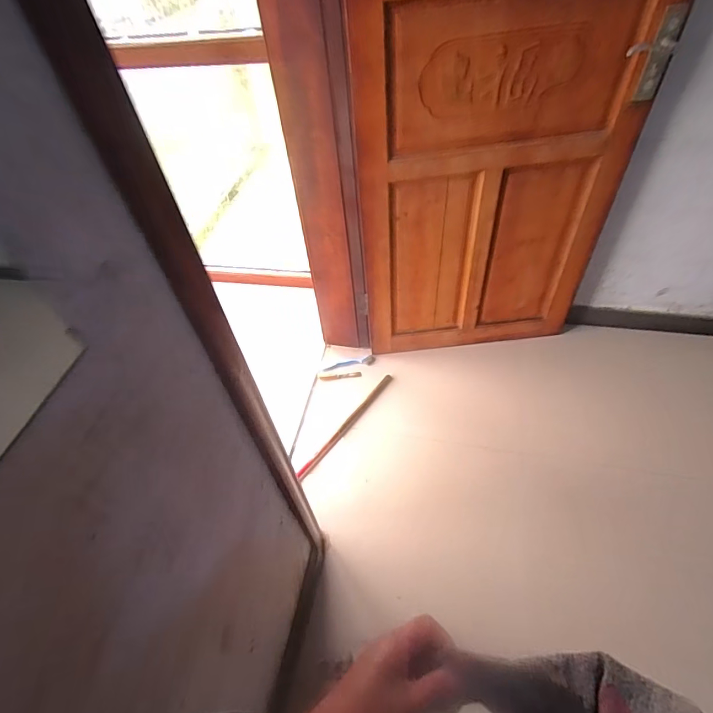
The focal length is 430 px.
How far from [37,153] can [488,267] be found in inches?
54.37

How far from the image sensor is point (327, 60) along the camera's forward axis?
1039 millimetres

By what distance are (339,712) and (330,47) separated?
3.958 feet

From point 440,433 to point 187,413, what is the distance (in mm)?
1201

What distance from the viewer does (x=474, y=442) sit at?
156.3 centimetres

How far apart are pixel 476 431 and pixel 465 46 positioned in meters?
1.180

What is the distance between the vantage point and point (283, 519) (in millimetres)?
947

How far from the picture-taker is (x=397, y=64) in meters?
1.022

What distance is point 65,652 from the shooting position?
1.273ft

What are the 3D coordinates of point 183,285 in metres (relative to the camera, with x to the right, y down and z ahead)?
(-0.204, -0.084, 0.506)

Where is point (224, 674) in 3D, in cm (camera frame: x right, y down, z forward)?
(-22.6, 54.4, 72.2)

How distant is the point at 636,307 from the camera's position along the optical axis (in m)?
1.785

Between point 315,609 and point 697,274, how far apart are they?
1.776 meters

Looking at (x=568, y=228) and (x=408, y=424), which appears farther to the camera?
(x=408, y=424)

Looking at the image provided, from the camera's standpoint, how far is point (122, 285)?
41.9 cm

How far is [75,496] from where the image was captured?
38.9 centimetres

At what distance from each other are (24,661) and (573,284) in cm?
173.2

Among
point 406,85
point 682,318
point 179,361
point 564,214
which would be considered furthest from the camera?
point 682,318

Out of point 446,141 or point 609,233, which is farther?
point 609,233

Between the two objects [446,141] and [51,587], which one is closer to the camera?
[51,587]

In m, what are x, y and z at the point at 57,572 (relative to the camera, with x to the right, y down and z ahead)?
(-0.262, 0.189, 0.368)

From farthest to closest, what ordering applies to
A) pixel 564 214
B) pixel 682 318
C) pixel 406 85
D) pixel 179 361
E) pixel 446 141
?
pixel 682 318, pixel 564 214, pixel 446 141, pixel 406 85, pixel 179 361

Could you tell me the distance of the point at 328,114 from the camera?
113.5 centimetres
